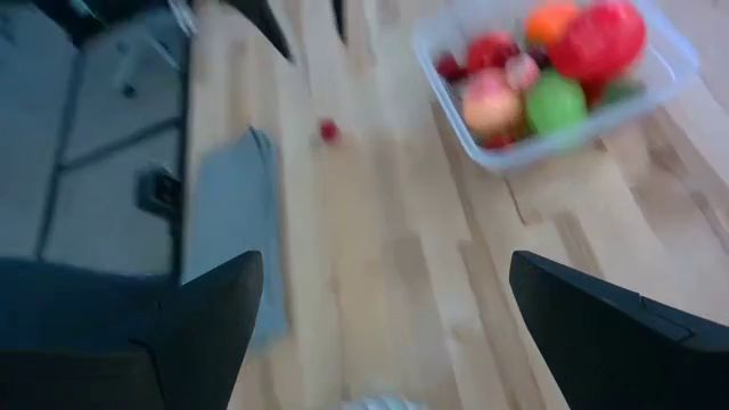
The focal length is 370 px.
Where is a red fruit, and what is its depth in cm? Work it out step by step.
Pixel: (492, 49)
Edge pixels: (468, 56), (517, 46)
Size in pixels = sqrt((517 - 468)**2 + (56 - 46)**2) = 50 px
True size ~ 4.4 cm
Distance = focal length * true size / size in pixels = 370 * 4.4 / 50 = 32.6 cm
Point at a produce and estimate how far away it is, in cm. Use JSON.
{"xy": [555, 97], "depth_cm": 29.7}
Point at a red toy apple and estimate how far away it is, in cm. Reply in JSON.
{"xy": [598, 49], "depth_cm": 26.9}
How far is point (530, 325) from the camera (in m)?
0.10
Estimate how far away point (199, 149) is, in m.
0.49
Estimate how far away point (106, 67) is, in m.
2.33
